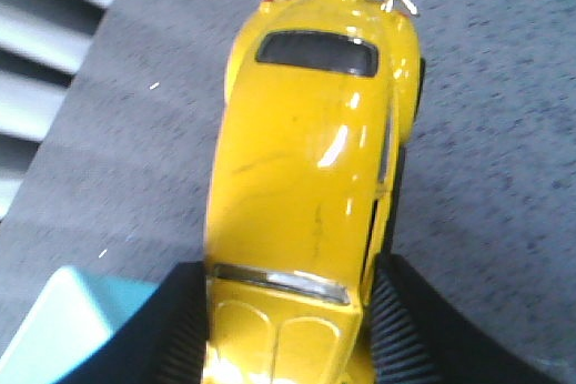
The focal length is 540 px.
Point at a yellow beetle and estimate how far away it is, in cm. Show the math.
Pixel: (326, 70)
Edges: (211, 186), (390, 215)
Apparent size = sqrt((390 - 211)**2 + (215 - 186)**2) = 181 px
Real size ~ 3.7 cm
Depth = focal length * real size / apparent size = 540 * 3.7 / 181 = 11.0 cm
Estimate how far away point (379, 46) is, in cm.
11.2
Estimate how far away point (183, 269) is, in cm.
10.8
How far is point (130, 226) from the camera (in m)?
0.453
